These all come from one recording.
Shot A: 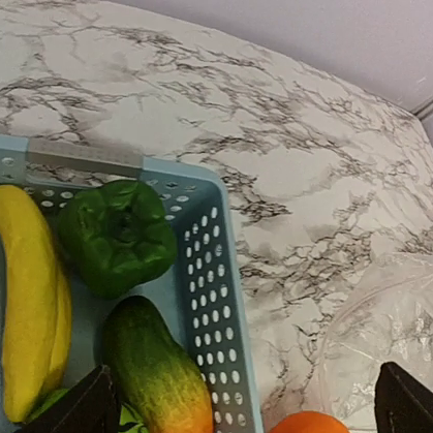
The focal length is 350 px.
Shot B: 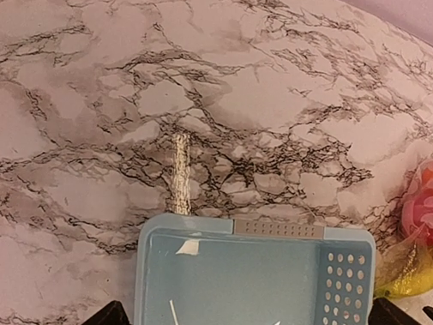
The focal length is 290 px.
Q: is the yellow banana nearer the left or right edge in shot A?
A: left
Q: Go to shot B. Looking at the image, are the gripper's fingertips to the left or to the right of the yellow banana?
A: left
